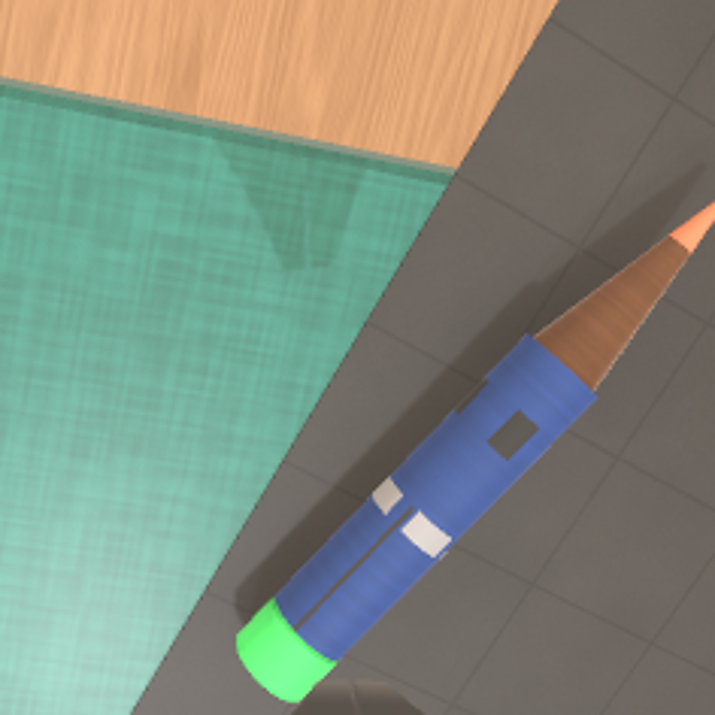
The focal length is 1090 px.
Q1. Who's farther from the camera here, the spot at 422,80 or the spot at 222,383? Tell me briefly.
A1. Looks like the spot at 422,80.

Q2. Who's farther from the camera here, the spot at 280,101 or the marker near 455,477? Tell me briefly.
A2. Looks like the spot at 280,101.

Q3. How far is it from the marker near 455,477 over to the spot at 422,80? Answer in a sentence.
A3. It's about 94.8 centimetres.

